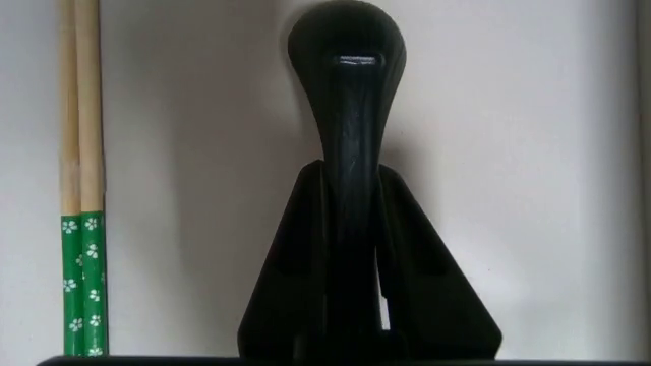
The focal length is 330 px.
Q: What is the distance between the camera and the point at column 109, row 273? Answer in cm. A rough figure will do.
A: 14 centimetres
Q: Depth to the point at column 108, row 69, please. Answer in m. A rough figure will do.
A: 0.14 metres
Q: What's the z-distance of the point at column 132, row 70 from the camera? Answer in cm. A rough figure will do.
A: 14 centimetres
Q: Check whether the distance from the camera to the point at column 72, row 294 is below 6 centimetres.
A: No
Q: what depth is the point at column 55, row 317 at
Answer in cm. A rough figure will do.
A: 14 centimetres
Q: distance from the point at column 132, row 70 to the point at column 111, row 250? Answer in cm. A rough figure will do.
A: 8 centimetres
